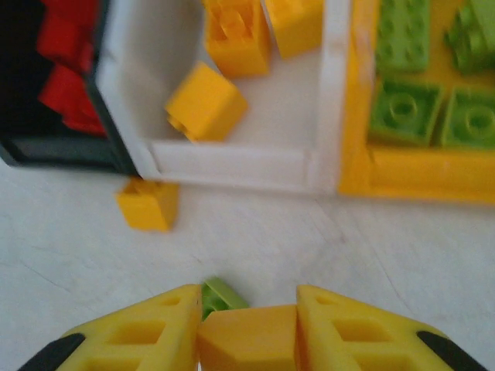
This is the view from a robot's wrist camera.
- Which sideways nudge to the lime green lego seen at x=406, y=108 is the risky one with the yellow lego seen at x=206, y=106 nearby, left or right from the camera's view?
[a] left
[b] right
- a
- Dragging the lime green lego seen at x=406, y=108 to the right in the image: away from the centre or toward the centre?
[a] toward the centre
[b] away from the centre
- b
